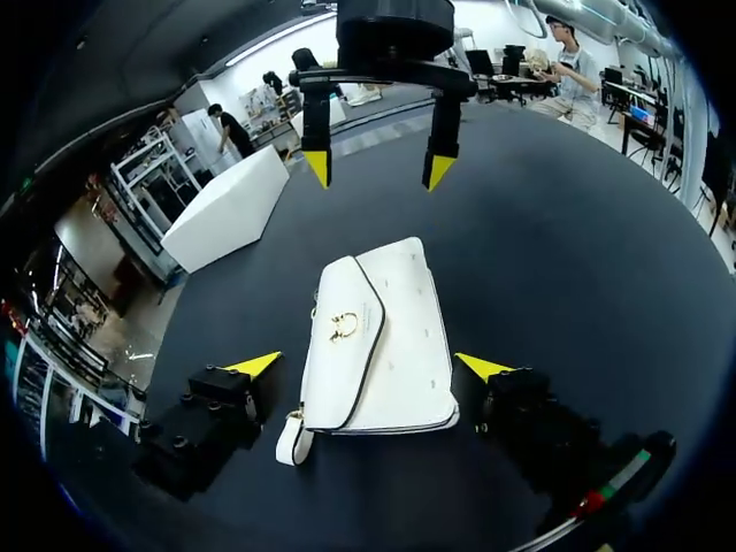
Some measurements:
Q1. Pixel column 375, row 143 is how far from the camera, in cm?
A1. 75.5 cm

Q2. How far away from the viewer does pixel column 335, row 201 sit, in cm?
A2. 54.1 cm

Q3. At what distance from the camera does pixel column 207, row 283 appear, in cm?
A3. 51.7 cm

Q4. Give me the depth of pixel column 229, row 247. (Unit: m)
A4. 0.552 m

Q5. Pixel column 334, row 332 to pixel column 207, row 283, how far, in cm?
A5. 46.7 cm

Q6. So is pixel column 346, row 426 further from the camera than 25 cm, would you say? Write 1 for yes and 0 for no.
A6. 0

